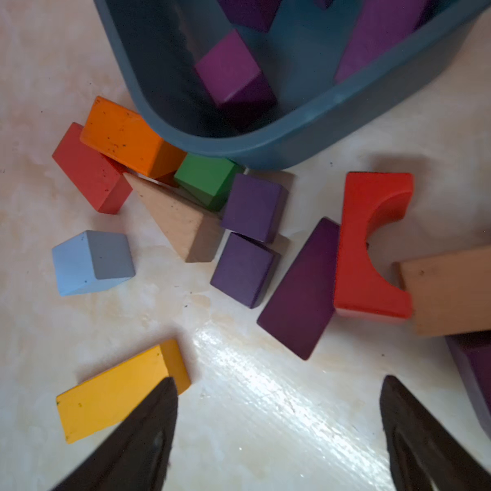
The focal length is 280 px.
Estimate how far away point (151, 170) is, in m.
0.16
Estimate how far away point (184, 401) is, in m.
0.17
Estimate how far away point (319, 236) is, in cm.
14.4
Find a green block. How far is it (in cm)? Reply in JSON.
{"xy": [204, 174], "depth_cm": 16.1}
